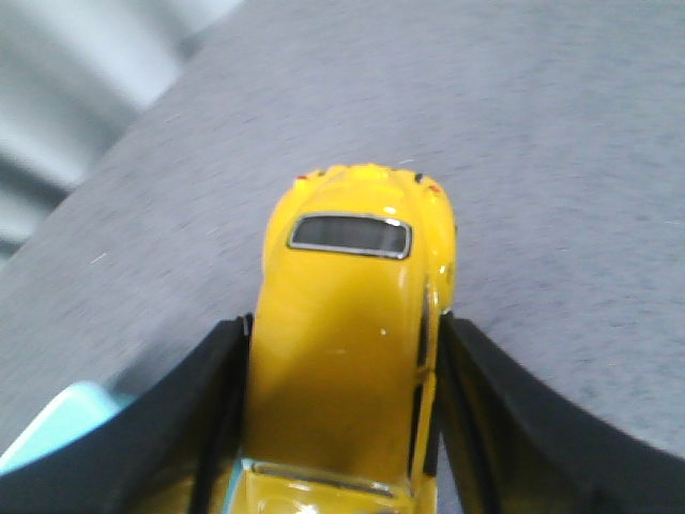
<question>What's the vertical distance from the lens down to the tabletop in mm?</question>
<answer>About 326 mm.</answer>
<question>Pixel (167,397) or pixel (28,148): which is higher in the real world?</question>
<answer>Pixel (167,397).</answer>
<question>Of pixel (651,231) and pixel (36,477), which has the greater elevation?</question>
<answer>Pixel (36,477).</answer>
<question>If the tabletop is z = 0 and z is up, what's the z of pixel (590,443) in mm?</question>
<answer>About 245 mm.</answer>
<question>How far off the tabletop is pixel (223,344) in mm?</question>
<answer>About 226 mm.</answer>
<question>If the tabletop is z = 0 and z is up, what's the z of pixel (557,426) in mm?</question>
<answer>About 242 mm.</answer>
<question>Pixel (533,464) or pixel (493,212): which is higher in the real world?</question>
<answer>Pixel (533,464).</answer>
